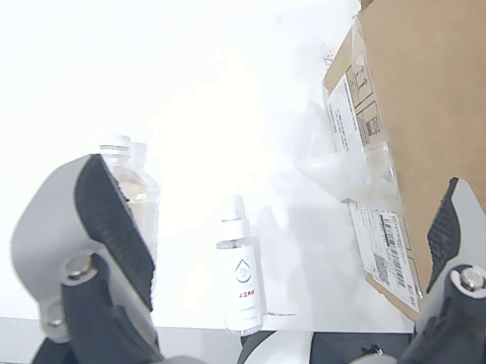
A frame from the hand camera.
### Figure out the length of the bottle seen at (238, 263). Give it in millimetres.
139 mm, roughly.

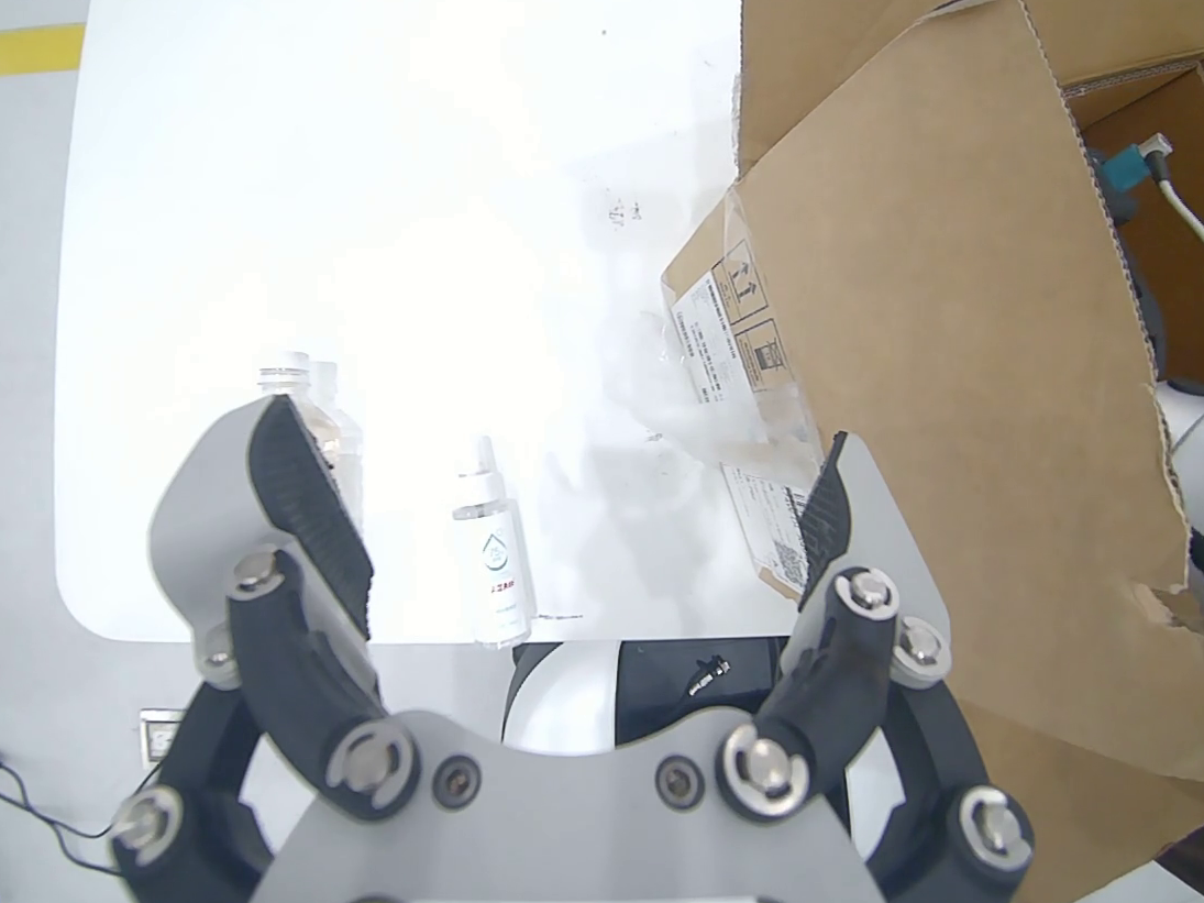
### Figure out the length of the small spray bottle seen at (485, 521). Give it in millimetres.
131 mm, roughly.

